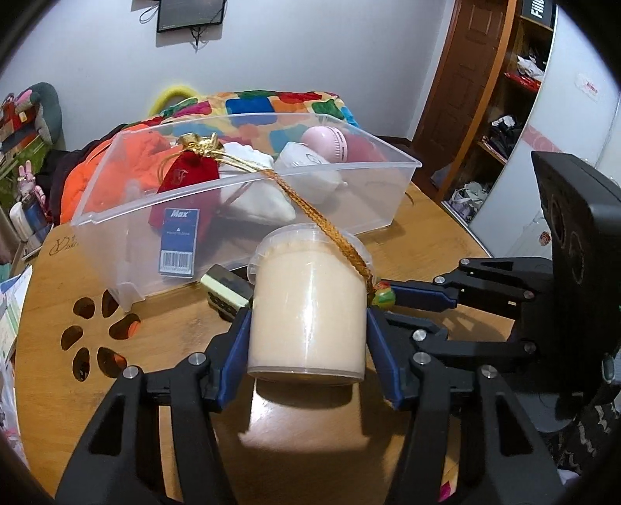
Q1. Point to the cream tub, then give the depth in millimetres.
A1. x=308, y=307, 92 mm

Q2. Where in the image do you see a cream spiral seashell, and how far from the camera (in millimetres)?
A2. I'd need a view that shows the cream spiral seashell, and this one doesn't.

Q3. Looking at this photo, what's the depth of the wooden table near x=162, y=334?
A3. Roughly 122 mm from the viewpoint.

